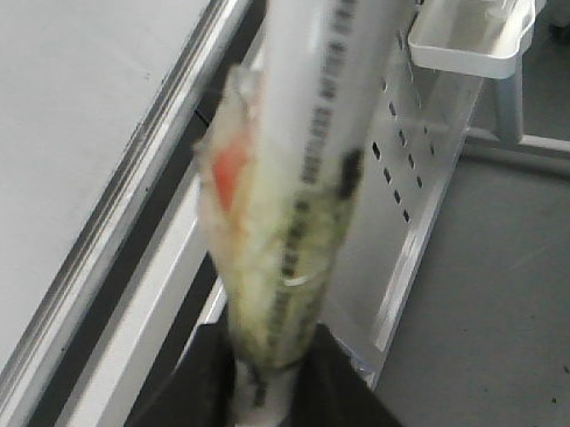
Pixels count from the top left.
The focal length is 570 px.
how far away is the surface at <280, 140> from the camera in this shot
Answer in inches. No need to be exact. around 3 in
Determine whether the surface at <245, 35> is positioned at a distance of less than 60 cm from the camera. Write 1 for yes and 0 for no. 1
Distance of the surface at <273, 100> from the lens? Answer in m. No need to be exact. around 0.07 m
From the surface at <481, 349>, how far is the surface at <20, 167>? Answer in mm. around 878 mm
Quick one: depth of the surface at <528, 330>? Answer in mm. around 922 mm
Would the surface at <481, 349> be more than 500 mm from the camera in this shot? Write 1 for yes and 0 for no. 1
